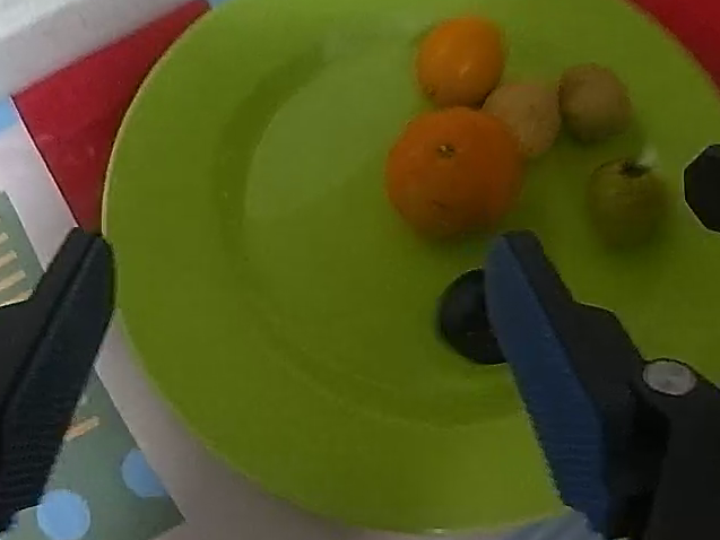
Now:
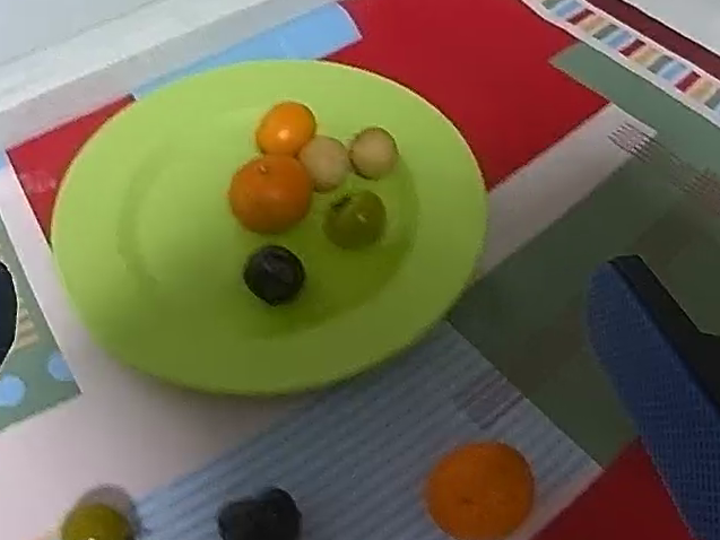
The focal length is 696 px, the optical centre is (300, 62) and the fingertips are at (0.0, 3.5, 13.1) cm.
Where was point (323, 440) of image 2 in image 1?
out of view
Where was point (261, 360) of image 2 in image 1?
[460, 464]
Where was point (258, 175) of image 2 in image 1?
[436, 138]
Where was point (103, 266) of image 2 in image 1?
[192, 294]
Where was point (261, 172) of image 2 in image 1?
[441, 132]
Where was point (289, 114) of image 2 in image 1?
[471, 37]
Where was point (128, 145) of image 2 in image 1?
[211, 82]
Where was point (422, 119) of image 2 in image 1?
[649, 45]
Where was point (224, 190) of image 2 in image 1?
[377, 164]
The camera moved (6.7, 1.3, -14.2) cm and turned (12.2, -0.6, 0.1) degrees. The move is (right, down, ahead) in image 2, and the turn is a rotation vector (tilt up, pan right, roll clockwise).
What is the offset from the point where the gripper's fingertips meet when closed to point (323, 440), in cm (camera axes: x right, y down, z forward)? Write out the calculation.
Match in image 1: out of view, so can't triangulate
Depth ≈ 25.5 cm
Right of the camera ≈ 0.9 cm
Down from the camera ≈ 15.5 cm
Offset = (right, down, depth) - fingertips = (0.9, 15.5, 25.5) - (0.0, 3.5, 13.1) = (0.9, 12.0, 12.4) cm
Between the fingers? no
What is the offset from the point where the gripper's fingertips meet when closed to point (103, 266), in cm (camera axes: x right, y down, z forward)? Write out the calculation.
Match in image 1: (192, 294)
Lens distortion: large, but it has little effect on this depth
With the camera's turn undone = (192, 294) rotated by (-12.2, 0.6, -0.1) degrees = (189, 474)
Parallax in y = 474 - 266 = 208 px
Pixels from centre = 474 - 62 = 412 px
Depth = (focal length · move down - pixels from centre · move ahead) / parallax = (696 · 1.3 - 412 · (-14.2)) / 208 = (904.8 - (-5850.4)) / 208 = 6755.2 / 208 = 32.5 cm
Right of the camera ≈ -9.8 cm
Down from the camera ≈ 10.1 cm
Offset = (right, down, depth) - fingertips = (-9.8, 10.1, 32.5) - (0.0, 3.5, 13.1) = (-9.8, 6.6, 19.4) cm
Between the fingers? no
